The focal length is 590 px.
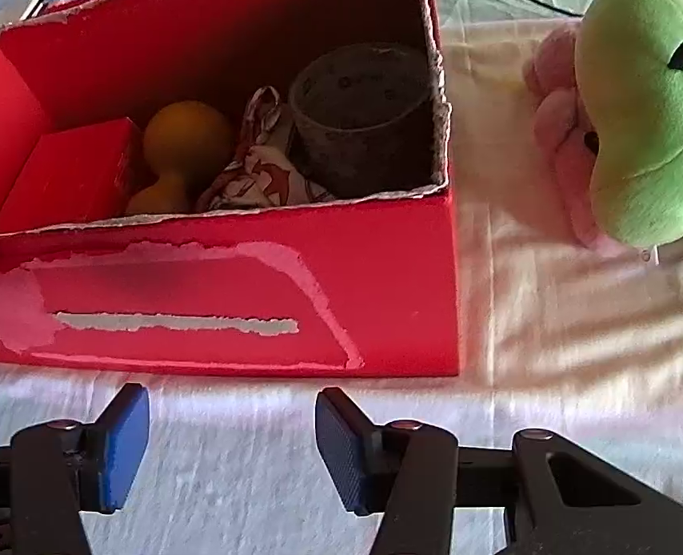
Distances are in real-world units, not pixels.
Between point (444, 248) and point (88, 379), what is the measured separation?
209 mm

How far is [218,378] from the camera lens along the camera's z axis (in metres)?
0.280

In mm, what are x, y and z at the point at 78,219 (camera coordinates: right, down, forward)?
(-142, -31, 301)

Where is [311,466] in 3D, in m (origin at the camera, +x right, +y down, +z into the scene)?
(-0.011, 0.082, 0.250)

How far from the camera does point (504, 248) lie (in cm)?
29.1

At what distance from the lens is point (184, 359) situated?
0.879 ft

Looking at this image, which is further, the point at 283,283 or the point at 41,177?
the point at 41,177

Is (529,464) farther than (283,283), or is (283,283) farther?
(283,283)

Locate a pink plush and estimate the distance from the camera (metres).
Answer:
(565, 117), 0.285 metres

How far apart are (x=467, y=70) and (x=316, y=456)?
0.254 meters

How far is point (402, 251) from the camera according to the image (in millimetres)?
186

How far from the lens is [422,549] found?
0.063 meters

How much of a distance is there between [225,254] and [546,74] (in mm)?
222

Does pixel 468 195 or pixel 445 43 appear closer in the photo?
pixel 468 195

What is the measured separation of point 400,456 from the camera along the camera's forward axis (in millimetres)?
92

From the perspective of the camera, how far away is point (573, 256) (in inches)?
11.02

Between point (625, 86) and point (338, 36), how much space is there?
6.42 inches

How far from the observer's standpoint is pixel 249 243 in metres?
0.185
